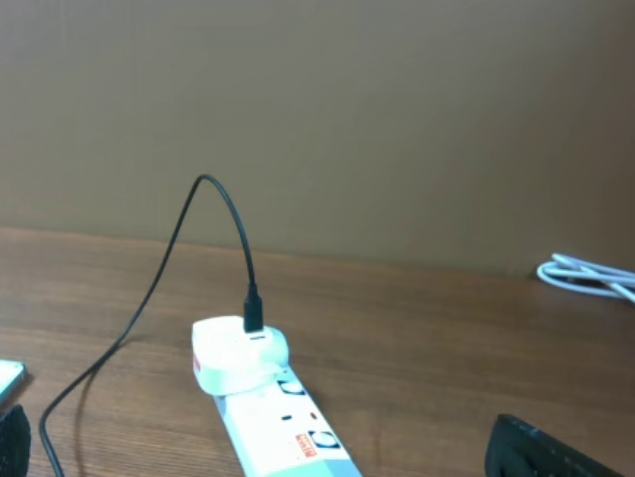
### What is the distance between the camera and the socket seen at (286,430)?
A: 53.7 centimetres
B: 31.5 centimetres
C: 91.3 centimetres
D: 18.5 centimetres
B

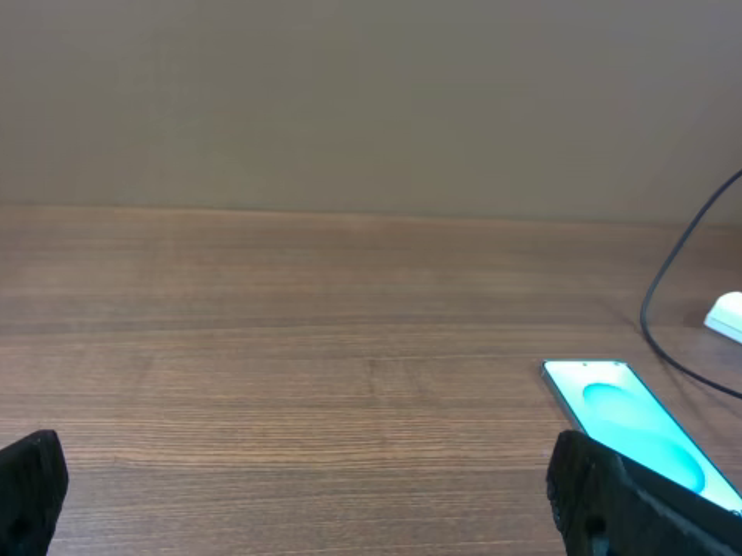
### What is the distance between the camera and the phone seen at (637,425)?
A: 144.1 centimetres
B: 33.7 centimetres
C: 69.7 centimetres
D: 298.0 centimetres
B

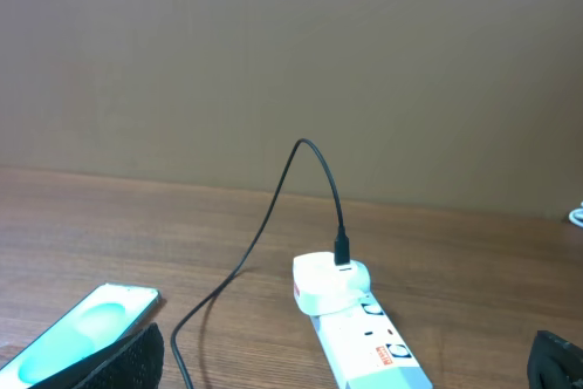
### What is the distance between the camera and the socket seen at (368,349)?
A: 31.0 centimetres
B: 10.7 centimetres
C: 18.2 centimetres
A

